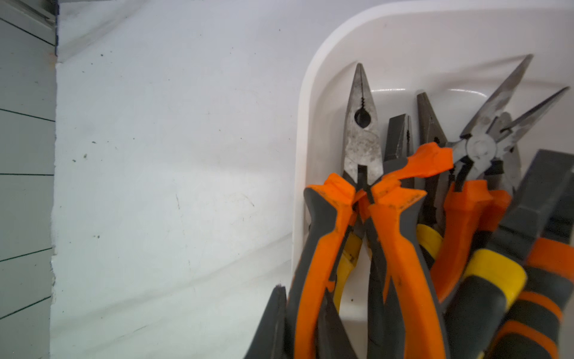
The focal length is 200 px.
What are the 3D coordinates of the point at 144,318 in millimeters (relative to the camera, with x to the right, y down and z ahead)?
(-138, 118, 182)

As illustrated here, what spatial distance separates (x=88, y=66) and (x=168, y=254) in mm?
179

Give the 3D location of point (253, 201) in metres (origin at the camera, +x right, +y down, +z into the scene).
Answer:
(-0.037, 0.017, 0.171)

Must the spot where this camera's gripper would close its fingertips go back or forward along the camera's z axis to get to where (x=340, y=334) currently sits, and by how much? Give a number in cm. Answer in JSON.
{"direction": "back", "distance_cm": 3.0}

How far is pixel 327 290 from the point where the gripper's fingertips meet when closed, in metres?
0.026

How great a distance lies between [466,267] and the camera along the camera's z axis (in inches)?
3.90

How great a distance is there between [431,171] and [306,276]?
0.294ft

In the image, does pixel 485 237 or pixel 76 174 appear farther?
pixel 76 174

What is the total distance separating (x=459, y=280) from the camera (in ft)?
0.353

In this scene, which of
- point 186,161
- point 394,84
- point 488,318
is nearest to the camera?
point 488,318

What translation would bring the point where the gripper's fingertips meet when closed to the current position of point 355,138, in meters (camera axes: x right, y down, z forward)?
(0.029, -0.070, 0.004)

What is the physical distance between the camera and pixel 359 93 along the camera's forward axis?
0.333 feet

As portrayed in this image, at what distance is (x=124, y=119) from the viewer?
184mm

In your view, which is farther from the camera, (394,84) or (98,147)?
(98,147)

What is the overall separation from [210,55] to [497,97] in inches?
8.20

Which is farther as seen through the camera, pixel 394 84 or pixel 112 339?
pixel 112 339

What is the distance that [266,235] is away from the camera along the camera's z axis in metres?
0.170

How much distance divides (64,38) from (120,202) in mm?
153

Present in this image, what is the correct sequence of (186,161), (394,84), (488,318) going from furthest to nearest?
(186,161) → (394,84) → (488,318)

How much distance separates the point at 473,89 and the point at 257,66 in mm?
170

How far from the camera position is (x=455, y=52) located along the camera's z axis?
4.91 inches

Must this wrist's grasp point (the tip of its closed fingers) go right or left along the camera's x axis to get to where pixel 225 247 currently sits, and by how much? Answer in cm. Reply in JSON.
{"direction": "left", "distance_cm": 6.1}

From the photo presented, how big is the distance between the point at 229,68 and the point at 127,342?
25.0 centimetres

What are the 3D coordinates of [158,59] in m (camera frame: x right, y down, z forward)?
(-0.123, -0.101, 0.180)

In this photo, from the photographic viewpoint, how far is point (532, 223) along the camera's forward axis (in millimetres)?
87

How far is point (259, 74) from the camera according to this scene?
0.171 m

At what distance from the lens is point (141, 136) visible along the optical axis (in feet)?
0.596
